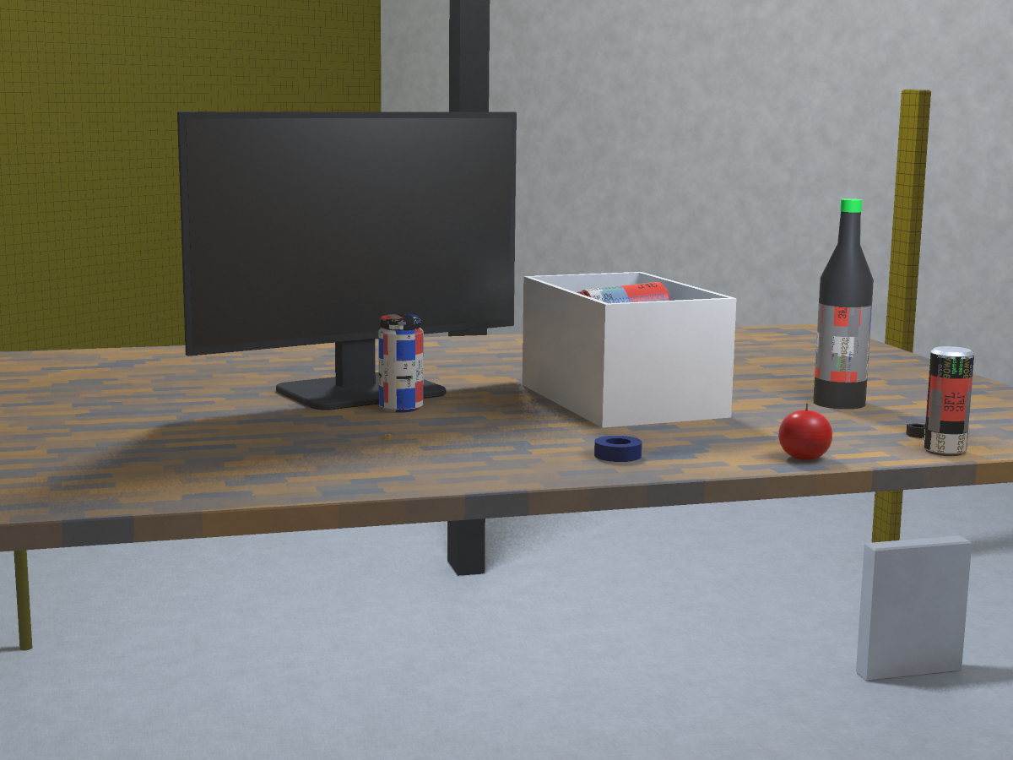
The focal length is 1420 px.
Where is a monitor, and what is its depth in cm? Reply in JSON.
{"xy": [343, 233], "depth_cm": 207.6}
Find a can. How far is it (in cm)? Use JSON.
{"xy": [949, 400], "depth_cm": 179.2}
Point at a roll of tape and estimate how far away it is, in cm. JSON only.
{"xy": [618, 448], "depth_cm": 175.9}
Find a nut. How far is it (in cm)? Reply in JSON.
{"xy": [916, 430], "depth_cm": 190.2}
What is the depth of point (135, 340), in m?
5.705
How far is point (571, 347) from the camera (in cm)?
202.3
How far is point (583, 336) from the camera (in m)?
1.979
